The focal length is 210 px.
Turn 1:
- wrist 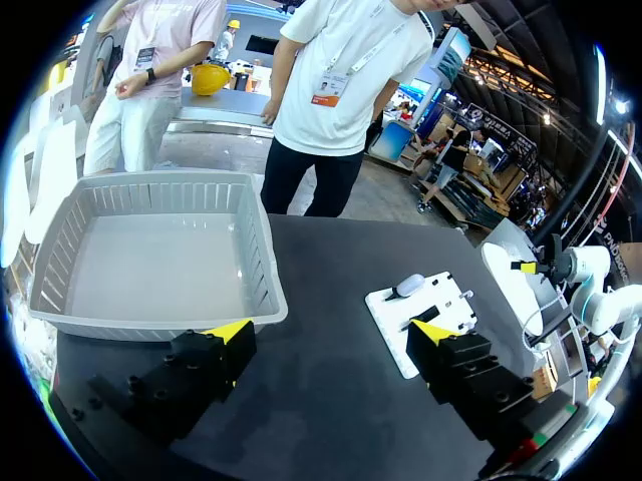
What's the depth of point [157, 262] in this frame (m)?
I'd estimate 0.21 meters.
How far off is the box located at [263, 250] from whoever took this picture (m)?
Somewhere near 0.22 meters.
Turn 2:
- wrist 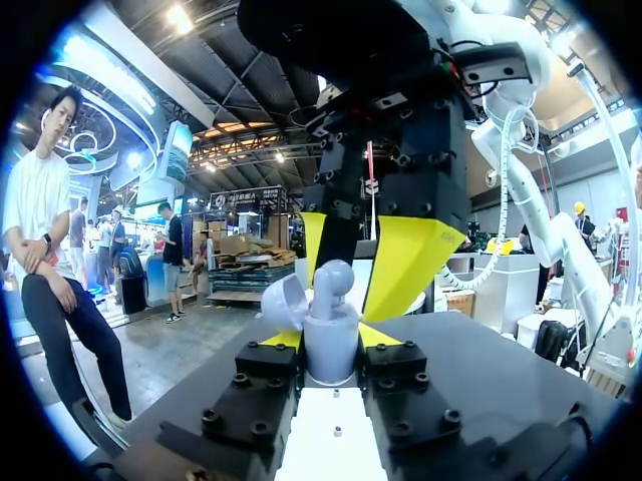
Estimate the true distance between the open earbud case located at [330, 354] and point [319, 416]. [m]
I'd say 0.22 meters.
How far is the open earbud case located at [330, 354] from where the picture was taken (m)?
Somewhere near 0.08 meters.
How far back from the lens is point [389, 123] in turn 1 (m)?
About 2.59 meters from the camera.
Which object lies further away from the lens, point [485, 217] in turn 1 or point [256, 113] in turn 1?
I think point [485, 217] in turn 1.
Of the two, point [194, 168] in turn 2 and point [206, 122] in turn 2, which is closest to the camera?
Looks like point [206, 122] in turn 2.
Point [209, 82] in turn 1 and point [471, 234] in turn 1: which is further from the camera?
Point [471, 234] in turn 1 is further away.
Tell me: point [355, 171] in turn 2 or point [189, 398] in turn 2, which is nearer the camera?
Going with point [355, 171] in turn 2.
